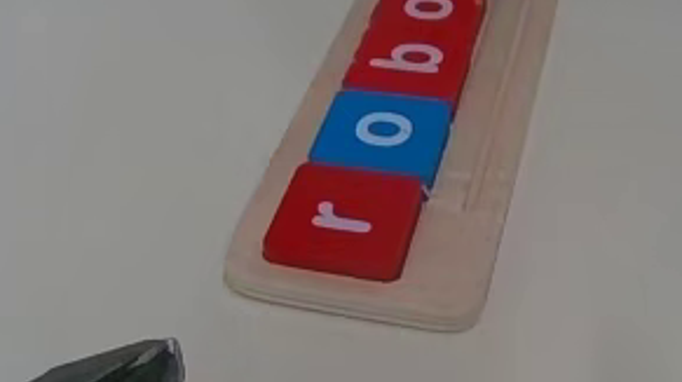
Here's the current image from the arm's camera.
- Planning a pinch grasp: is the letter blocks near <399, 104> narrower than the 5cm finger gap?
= yep
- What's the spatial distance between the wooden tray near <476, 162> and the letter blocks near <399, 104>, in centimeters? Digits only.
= 2.9
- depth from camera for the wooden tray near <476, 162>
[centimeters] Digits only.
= 25.1
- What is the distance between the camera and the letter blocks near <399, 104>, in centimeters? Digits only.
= 25.9
